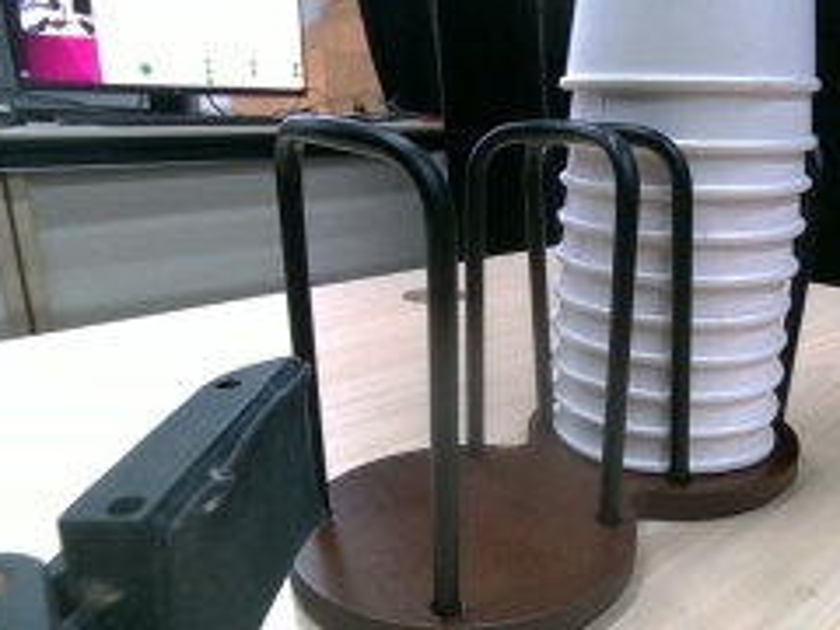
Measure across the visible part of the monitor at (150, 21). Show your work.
Real size ≈ 62.0 cm
Edge pixels: (1, 21), (302, 21)
Size in pixels = 302 − 1 = 301 px
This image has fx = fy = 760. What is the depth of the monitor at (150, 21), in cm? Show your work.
Distance = focal length × real size ÷ size in pixels = 760 × 62.0 ÷ 301 = 156.5 cm
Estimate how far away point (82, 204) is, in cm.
133.6
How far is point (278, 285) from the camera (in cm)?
164.6
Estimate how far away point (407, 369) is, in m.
0.410
